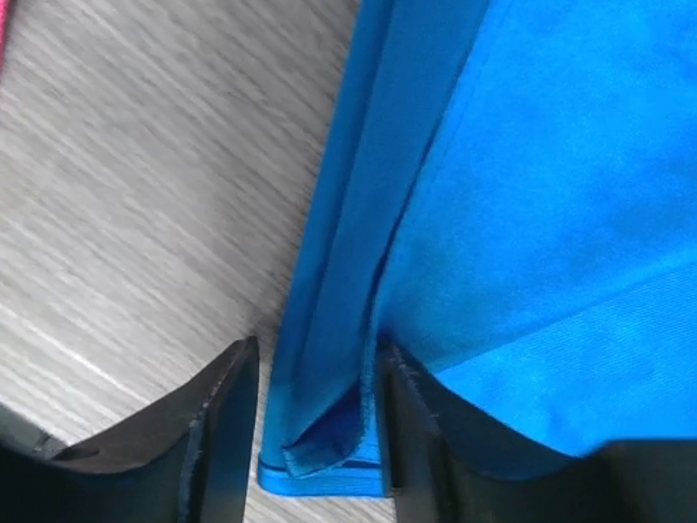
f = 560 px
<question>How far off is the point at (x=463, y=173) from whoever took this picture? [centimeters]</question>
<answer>13.1 cm</answer>
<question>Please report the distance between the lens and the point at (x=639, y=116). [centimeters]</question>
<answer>12.9 cm</answer>
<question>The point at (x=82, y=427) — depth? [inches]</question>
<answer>6.3 in</answer>
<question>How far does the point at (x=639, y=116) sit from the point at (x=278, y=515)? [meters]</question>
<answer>0.152 m</answer>
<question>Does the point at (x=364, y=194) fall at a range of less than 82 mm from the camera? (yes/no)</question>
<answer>No</answer>
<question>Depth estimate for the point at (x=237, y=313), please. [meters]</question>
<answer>0.146 m</answer>
